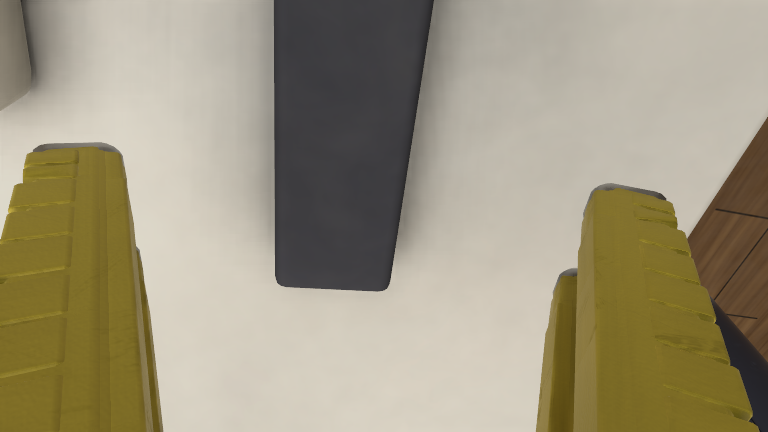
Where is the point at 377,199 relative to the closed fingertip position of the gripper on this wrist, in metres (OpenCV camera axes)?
(0.004, -0.010, 0.048)

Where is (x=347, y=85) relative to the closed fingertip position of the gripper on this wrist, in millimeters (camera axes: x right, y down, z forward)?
(-6, -47, 23)

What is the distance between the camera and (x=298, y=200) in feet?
0.633

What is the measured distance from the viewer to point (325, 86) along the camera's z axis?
16.9 cm

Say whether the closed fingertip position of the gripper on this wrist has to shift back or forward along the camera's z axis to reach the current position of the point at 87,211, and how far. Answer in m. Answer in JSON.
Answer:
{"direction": "back", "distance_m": 0.046}

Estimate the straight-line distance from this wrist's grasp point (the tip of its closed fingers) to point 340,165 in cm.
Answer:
4.6

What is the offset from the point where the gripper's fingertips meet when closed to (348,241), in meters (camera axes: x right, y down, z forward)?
(-0.008, 0.006, 0.058)

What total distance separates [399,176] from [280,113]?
4.9 centimetres

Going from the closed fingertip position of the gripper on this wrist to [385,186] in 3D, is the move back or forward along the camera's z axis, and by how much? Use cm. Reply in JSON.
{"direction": "forward", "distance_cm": 4.5}

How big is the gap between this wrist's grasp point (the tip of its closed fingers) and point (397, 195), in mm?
51

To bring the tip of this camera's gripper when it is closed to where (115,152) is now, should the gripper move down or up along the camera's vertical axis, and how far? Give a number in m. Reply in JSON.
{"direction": "up", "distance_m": 0.019}

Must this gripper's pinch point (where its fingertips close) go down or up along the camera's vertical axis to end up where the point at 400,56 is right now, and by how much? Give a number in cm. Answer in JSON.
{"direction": "up", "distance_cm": 5.6}

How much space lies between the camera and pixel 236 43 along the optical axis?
0.615ft

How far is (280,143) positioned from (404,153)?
0.146ft

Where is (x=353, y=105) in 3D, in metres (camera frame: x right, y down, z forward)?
(-0.010, -0.038, 0.174)

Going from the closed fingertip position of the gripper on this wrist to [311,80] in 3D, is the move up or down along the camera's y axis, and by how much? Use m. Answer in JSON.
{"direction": "up", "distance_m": 0.049}

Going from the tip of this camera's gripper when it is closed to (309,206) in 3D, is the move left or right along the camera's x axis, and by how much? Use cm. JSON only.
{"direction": "left", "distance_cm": 2.2}

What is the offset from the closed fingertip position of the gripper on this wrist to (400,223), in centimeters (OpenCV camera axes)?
(1.4, 0.0, 8.9)

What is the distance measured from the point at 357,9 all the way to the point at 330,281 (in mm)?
110

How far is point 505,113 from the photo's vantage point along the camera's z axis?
0.684ft
